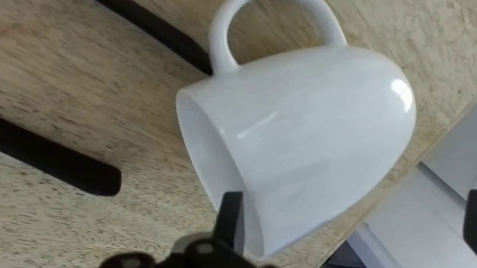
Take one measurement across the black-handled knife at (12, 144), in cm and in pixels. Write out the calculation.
True span ≈ 1.5 cm
Edges: (8, 155), (20, 127)
Span in pixels = √((20 - 8)² + (155 - 127)²) = 30 px
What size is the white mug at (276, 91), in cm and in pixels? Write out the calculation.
True span ≈ 11.1 cm
Edges: (221, 6), (351, 205)
Span in pixels = √((351 - 221)² + (205 - 6)²) = 238 px
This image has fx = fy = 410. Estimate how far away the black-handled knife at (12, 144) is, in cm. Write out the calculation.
Distance = focal length × true span / span in pixels = 410 × 1.5 / 30 = 20.5 cm
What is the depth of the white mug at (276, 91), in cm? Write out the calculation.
Distance = focal length × true span / span in pixels = 410 × 11.1 / 238 = 19.1 cm
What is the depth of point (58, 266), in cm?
26.7
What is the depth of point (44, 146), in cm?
20.8
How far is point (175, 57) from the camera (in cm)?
21.7
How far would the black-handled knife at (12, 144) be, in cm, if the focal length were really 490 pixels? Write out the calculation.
Distance = focal length × true span / span in pixels = 490 × 1.5 / 30 = 24.5 cm
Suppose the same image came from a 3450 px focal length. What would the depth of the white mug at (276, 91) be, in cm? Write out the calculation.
Distance = focal length × true span / span in pixels = 3450 × 11.1 / 238 = 160.9 cm
